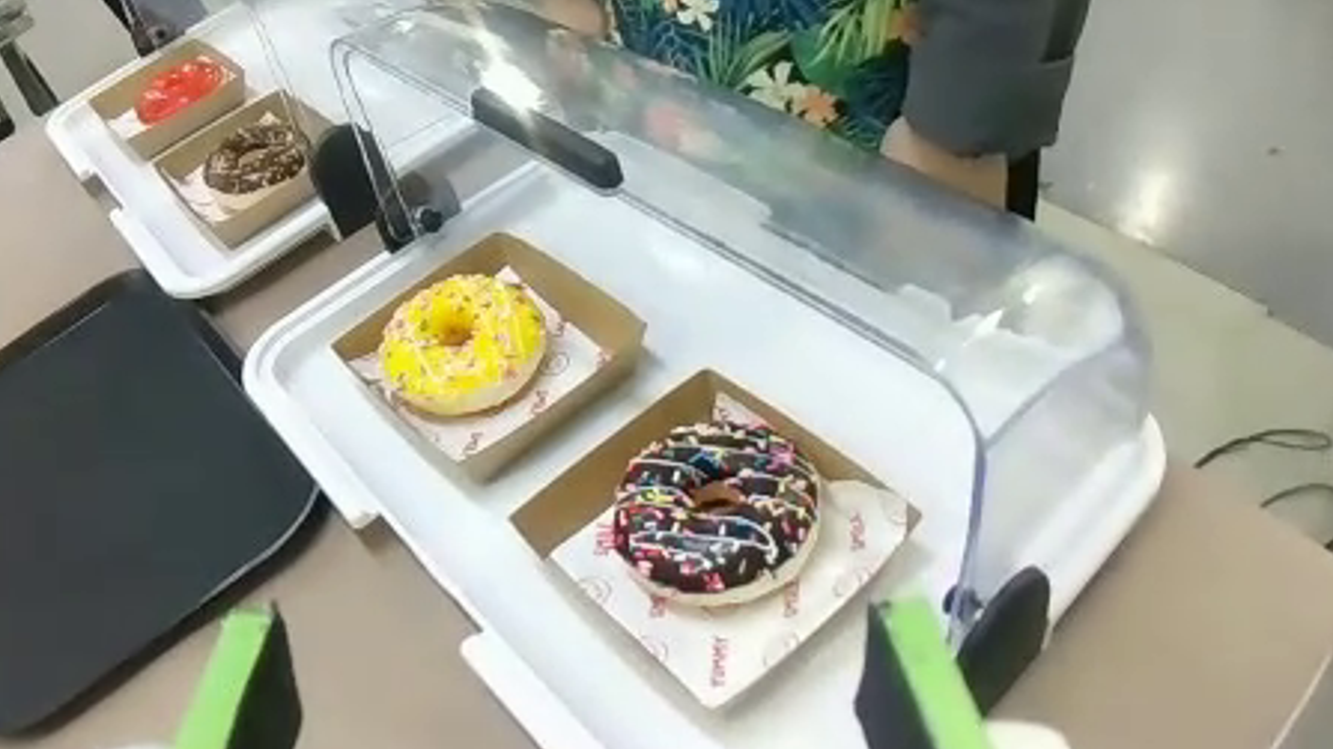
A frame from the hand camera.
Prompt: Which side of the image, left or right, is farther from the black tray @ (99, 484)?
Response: Right.

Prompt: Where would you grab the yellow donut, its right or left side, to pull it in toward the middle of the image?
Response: Right.

